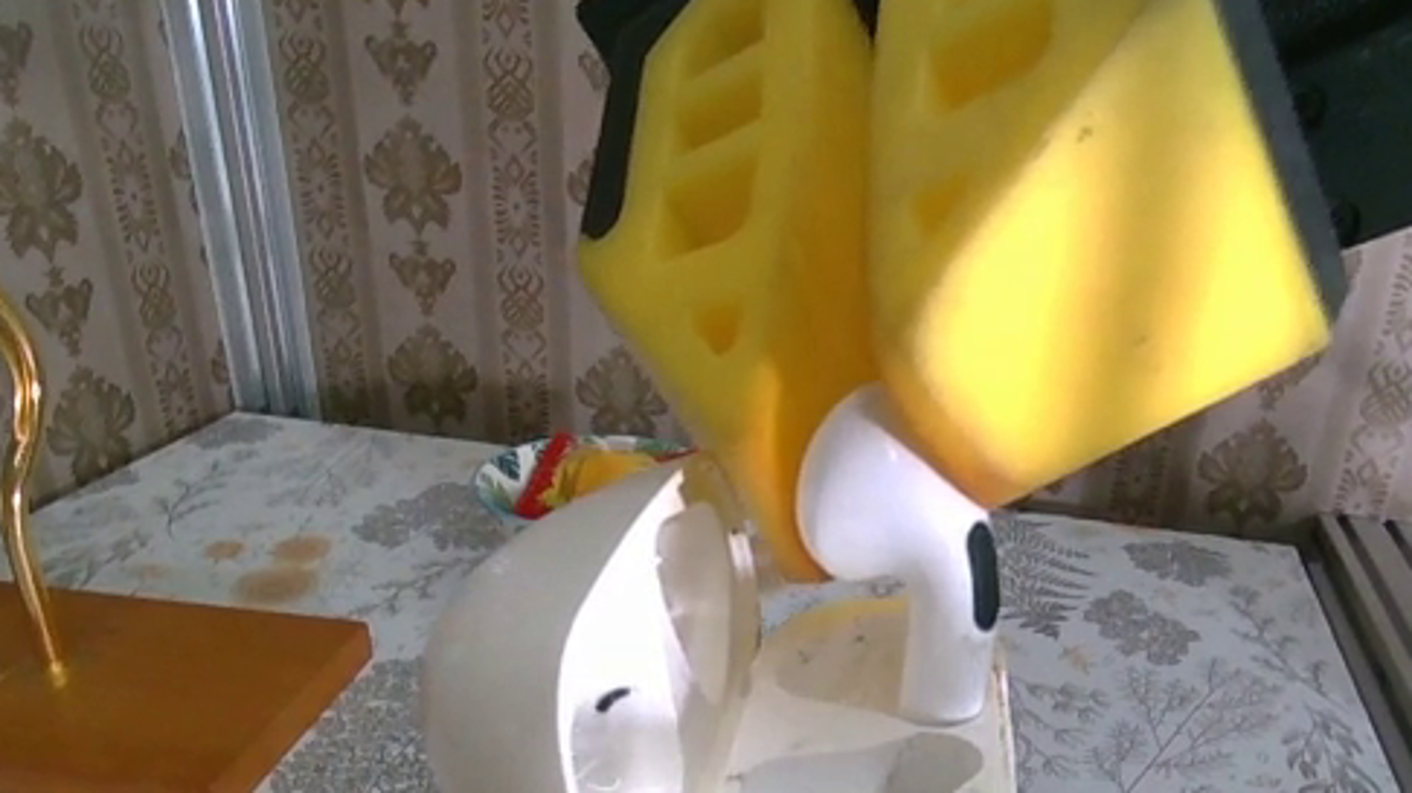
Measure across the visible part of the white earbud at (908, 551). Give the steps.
Physical size ≈ 2.1 cm
Edge pixels: (828, 415), (982, 675)
Apparent size = √((982 - 828)² + (675 - 415)²) = 302 px
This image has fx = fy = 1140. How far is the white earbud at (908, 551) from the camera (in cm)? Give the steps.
Depth = focal length × physical size / apparent size = 1140 × 2.1 / 302 = 7.9 cm
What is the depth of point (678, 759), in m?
0.07
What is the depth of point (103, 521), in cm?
61.3
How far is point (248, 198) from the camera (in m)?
0.75
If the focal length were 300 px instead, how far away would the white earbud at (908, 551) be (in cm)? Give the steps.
Depth = focal length × physical size / apparent size = 300 × 2.1 / 302 = 2.1 cm
